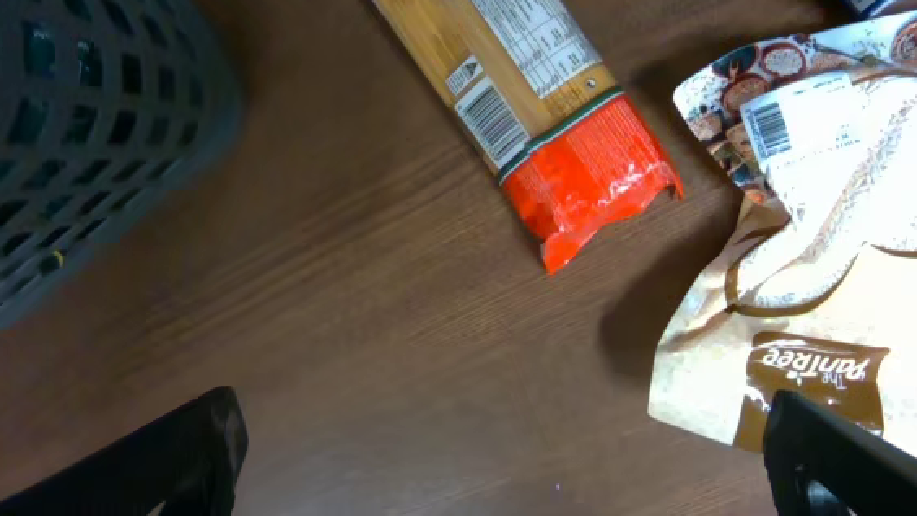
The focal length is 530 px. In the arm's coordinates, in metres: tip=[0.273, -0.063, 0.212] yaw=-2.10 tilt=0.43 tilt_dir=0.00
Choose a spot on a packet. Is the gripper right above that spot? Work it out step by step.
Packet: pixel (469, 4)
Where the gripper would land: (593, 261)
Error right in the picture ≈ -0.066 m
Error up in the picture ≈ 0.141 m
Picture right, in the arm's axes = (cos(yaw), sin(yaw)) = (cos(-2.10), sin(-2.10)) = (-0.505, -0.863)
Picture up, in the arm's axes = (-sin(yaw), cos(yaw)) = (0.863, -0.505)
Move = error right * picture right + error up * picture up = -0.066 * (-0.505, -0.863) + 0.141 * (0.863, -0.505) = (0.155, -0.014) m
Target = tip + move = (0.273, -0.063) + (0.155, -0.014) = (0.428, -0.077) m
Length of the move = sqrt(0.155^2 + (-0.014)^2) = 0.156 m
Lined up (within 0.02 m)? 0.156 >= 0.02, so no
